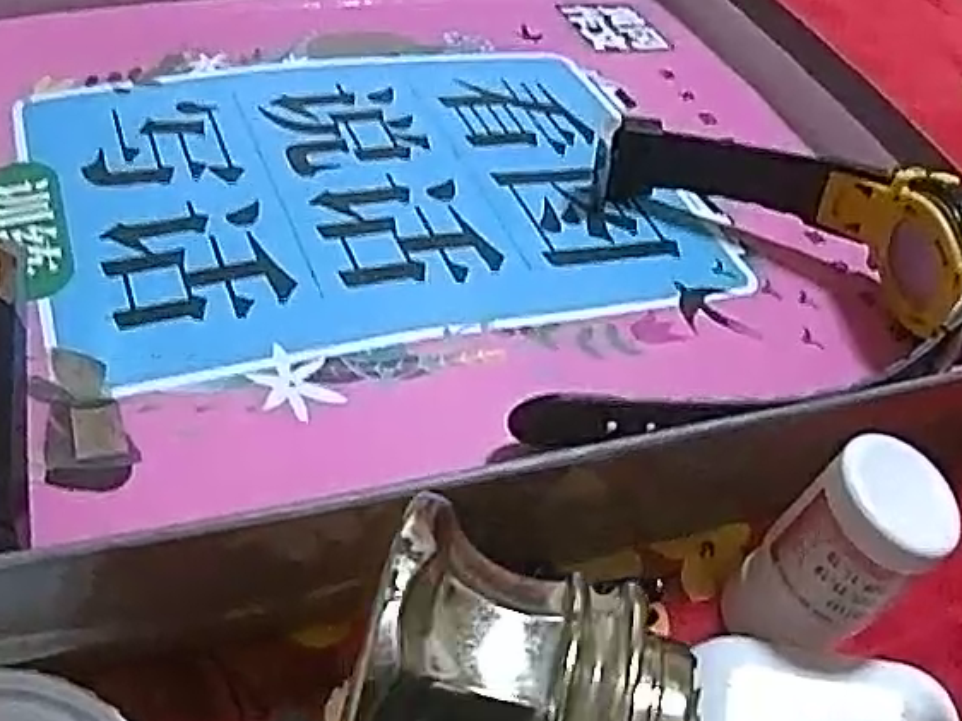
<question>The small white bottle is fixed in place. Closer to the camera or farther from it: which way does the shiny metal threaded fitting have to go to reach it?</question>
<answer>farther</answer>
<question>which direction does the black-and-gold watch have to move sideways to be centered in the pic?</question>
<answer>left</answer>
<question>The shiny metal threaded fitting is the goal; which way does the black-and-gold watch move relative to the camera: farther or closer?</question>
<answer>closer</answer>
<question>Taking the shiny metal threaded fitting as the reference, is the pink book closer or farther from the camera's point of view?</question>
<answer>farther</answer>
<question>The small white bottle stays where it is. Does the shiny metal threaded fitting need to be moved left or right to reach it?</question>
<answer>right</answer>
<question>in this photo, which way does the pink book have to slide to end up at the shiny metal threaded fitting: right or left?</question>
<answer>right</answer>
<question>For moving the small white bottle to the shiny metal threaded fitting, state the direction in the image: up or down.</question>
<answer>down</answer>
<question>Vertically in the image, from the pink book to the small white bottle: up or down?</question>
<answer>down</answer>
